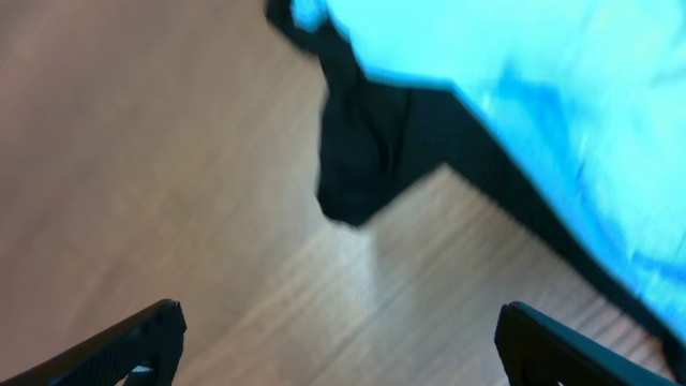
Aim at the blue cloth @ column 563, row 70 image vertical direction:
Up
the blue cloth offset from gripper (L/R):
Right: 14.4 cm
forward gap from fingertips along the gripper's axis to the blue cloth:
16.6 cm
